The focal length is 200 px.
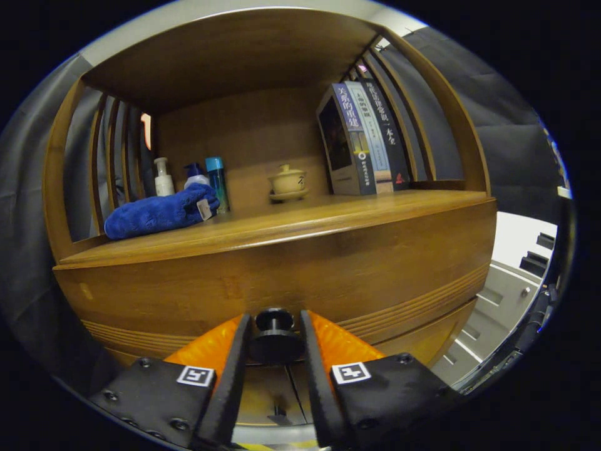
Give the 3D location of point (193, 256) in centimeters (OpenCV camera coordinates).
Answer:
(-8.1, 2.7, 14.0)

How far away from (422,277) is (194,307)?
7.88 inches

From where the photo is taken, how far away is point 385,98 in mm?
310

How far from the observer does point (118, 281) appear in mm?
130

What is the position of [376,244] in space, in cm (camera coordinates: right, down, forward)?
(5.7, 1.6, 14.6)

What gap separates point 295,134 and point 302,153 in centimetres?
6.6

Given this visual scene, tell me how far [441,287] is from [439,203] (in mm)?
92

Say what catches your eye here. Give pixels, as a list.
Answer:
- wooden bench [307,222]

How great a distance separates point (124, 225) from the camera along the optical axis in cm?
23.7

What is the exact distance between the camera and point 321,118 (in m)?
0.429

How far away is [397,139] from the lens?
32.8 centimetres

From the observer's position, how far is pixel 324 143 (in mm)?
465

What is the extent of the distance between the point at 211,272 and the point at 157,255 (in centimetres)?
5.2

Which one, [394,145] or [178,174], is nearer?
[394,145]

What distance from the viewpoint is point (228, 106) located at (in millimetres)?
470

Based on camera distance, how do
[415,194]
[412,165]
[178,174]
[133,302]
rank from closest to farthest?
1. [133,302]
2. [415,194]
3. [412,165]
4. [178,174]

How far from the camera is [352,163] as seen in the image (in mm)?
343

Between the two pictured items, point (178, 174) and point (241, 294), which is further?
point (178, 174)
